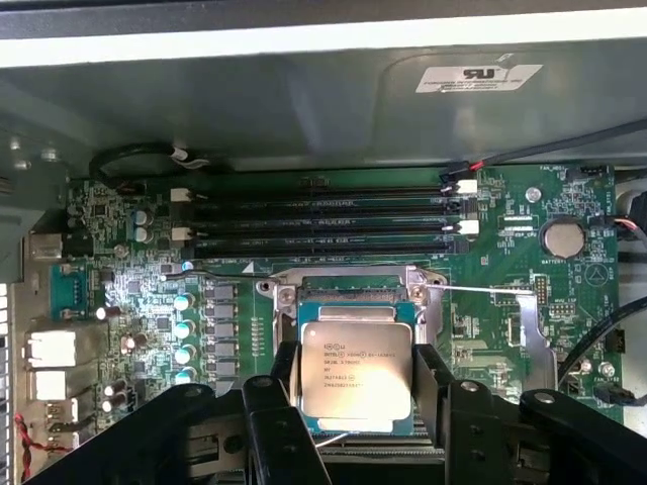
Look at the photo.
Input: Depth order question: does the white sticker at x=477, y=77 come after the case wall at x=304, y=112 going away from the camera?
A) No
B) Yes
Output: A)
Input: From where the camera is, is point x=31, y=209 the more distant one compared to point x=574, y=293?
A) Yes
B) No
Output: B)
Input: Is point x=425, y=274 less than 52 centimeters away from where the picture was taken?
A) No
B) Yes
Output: B)
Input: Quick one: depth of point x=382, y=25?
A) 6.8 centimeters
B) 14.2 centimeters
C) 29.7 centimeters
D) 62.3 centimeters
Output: A)
